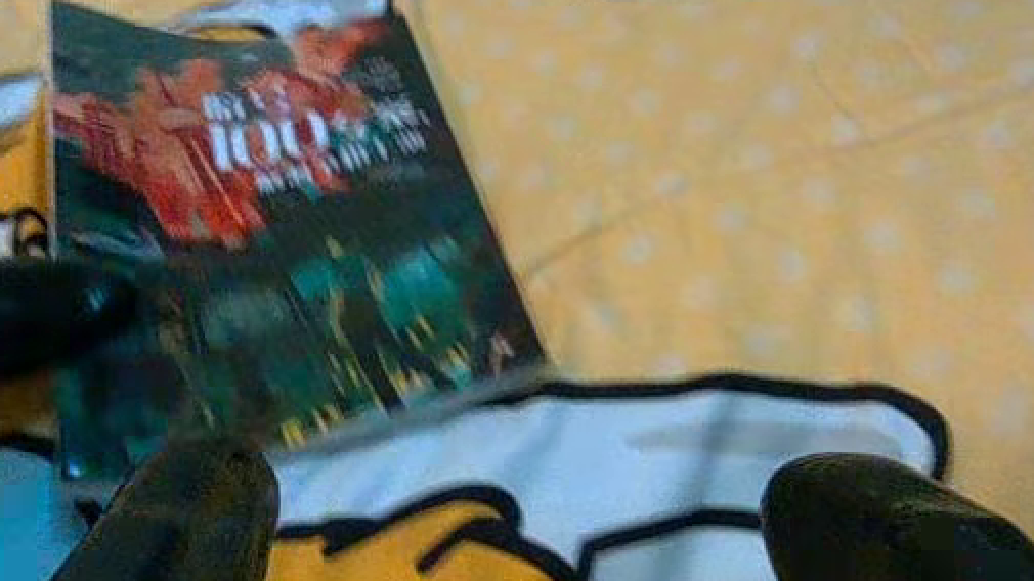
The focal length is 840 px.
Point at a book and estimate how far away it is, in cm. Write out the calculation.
Location: (279, 189)
Endpoints: (51, 242), (489, 225)
Size in the image = sqrt((489 - 51)^2 + (242 - 225)^2) = 438 px
True size: about 13.7 cm
Distance from the camera = focal length * true size / size in the image = 840 * 13.7 / 438 = 26.3 cm
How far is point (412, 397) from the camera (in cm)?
24.0
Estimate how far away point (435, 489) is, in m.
0.23
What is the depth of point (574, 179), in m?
0.28
